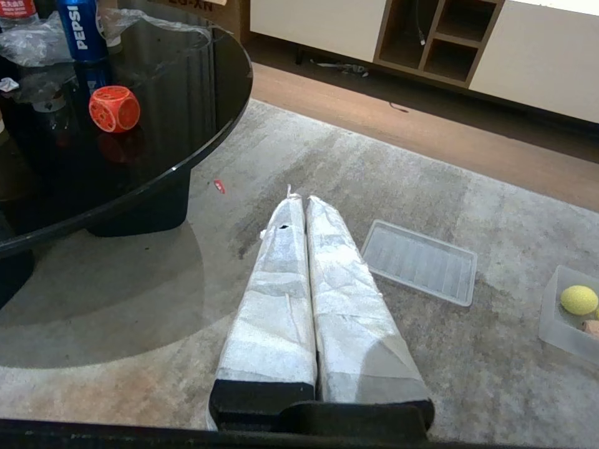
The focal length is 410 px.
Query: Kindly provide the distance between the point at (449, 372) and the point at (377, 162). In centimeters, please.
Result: Approximately 71.1 cm.
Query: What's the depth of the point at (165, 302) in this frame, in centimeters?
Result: Approximately 84.8 cm.
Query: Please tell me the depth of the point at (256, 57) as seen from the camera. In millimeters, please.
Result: Approximately 1864 mm.
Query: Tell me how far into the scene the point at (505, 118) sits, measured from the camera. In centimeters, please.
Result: Approximately 164.3 cm.
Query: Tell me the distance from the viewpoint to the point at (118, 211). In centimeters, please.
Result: Approximately 44.6 cm.
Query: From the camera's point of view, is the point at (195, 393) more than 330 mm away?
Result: Yes.
